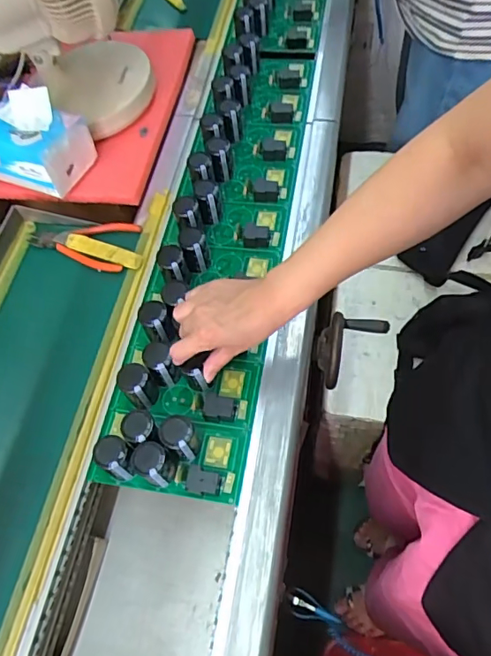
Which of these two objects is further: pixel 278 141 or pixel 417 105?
pixel 417 105

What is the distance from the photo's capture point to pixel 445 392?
16.08 inches

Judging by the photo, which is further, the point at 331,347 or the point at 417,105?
the point at 417,105

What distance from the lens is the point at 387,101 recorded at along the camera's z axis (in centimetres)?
144.2

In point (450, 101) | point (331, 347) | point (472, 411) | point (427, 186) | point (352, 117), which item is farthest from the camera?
point (352, 117)

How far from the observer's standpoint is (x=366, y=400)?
0.784 m

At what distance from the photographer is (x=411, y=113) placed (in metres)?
0.940

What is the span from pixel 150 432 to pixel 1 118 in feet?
1.501

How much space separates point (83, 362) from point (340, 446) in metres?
0.495

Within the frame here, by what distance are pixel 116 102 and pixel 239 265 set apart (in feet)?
0.963

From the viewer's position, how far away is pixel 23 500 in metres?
0.529

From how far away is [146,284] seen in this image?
63.8cm

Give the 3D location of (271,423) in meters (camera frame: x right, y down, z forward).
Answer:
(0.028, 0.102, 0.538)

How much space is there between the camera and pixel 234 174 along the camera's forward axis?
71.3 centimetres

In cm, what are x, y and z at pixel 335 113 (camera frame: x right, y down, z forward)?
(13.0, -31.1, 73.2)

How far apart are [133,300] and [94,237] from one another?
10.7 cm

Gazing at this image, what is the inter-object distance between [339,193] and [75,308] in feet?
1.998

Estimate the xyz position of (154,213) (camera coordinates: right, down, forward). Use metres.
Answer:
(-0.125, -0.159, 0.699)

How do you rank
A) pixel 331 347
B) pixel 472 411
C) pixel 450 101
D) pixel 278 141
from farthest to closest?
1. pixel 450 101
2. pixel 278 141
3. pixel 331 347
4. pixel 472 411

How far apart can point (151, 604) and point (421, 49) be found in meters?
0.883

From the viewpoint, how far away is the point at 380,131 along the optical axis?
1525 millimetres

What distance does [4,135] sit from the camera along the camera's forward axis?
2.053 feet

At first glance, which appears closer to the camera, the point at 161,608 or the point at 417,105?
the point at 161,608
